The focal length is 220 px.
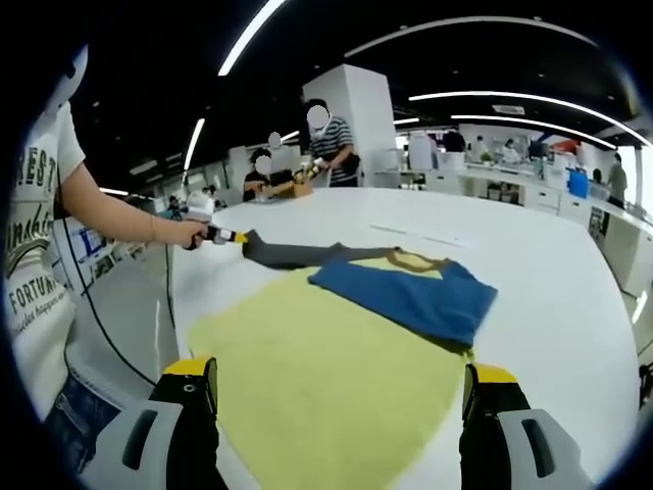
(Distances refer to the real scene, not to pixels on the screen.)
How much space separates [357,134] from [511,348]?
10.178 feet

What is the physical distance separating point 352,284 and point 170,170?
5.78m

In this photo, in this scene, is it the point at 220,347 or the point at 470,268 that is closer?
the point at 220,347

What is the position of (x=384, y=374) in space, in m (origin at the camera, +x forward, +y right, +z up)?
(0.203, 0.049, -0.117)

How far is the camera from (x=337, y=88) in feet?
8.08

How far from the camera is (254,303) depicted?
1.161 ft

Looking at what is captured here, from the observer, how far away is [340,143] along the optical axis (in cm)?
162.5

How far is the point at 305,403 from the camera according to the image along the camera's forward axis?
184 millimetres

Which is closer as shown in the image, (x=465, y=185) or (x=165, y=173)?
(x=465, y=185)

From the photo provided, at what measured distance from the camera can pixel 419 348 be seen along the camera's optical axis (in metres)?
0.22

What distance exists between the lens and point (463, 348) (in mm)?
205

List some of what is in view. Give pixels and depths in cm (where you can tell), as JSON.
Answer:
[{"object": "yellowish neckline", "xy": [413, 262], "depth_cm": 39.8}, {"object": "garment", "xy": [403, 291], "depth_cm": 31.2}, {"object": "yellow template", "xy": [327, 393], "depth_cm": 19.2}, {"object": "white table", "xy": [571, 296]}]

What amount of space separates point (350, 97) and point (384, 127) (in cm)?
77.2

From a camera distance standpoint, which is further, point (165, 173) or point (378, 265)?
point (165, 173)

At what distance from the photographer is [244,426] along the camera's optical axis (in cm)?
16.0

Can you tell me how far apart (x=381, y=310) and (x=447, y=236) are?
32.8 centimetres

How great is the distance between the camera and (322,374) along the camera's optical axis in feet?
0.71

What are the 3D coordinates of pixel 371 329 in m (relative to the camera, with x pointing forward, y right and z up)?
(0.264, 0.043, -0.084)
